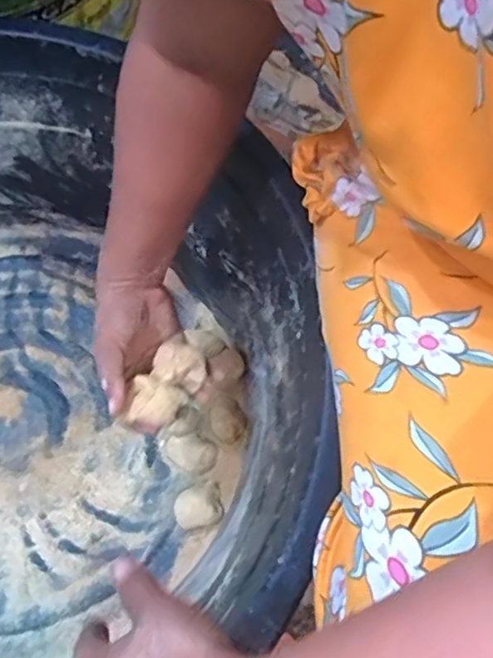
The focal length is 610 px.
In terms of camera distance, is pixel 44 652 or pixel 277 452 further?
pixel 44 652

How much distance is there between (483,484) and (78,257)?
0.642 m

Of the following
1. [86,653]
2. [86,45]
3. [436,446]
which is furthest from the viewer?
[86,45]

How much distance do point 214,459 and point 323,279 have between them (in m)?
0.333

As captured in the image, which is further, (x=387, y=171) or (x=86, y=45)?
(x=86, y=45)

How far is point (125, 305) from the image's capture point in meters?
0.522

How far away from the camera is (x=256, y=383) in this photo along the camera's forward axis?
654 millimetres

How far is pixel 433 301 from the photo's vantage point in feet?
1.056

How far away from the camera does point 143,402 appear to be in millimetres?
508

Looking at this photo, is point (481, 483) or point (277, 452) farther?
point (277, 452)

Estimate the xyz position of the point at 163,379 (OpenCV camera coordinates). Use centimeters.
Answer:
(-7.1, 4.3, 51.9)

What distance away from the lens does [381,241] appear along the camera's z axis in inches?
14.33

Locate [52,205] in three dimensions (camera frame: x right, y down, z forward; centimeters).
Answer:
(-25.2, -16.0, 78.8)

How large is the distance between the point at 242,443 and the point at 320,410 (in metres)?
0.224

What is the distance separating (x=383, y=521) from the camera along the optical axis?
0.293 m

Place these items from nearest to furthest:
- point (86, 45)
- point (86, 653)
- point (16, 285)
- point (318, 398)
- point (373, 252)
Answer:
point (86, 653) < point (373, 252) < point (318, 398) < point (86, 45) < point (16, 285)

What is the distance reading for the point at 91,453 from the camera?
0.703 metres

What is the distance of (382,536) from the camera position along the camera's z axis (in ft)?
0.952

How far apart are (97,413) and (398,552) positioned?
508mm

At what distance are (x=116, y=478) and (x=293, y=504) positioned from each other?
0.303 meters

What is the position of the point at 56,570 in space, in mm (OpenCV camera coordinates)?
(-207, 262, 656)

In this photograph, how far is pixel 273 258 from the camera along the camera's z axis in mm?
571

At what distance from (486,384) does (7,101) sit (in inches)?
23.20
